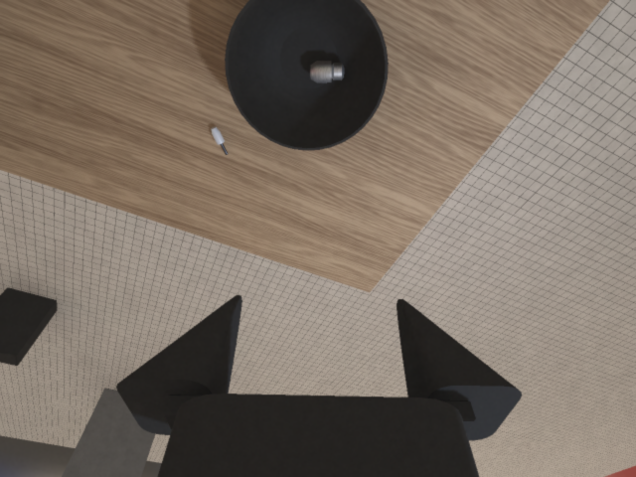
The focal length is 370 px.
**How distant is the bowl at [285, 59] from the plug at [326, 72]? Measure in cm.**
5.3cm.

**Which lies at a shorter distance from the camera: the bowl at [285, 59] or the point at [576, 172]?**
The bowl at [285, 59].

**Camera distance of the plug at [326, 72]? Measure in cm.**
40.0cm.

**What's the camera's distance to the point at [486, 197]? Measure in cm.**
165.2cm.

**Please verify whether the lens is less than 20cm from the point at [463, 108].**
No.

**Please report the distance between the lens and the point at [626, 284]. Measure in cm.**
199.5cm.

